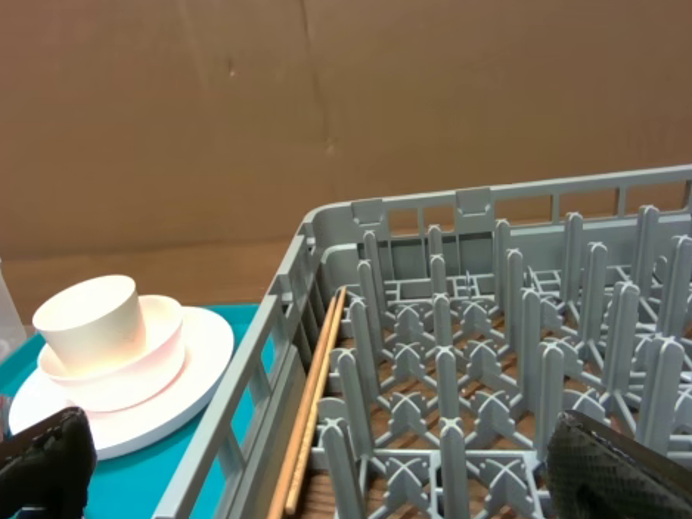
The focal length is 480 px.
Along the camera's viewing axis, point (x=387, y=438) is 307 millimeters out.
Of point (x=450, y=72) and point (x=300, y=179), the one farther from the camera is point (x=300, y=179).
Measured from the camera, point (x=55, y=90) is 641 millimeters away.
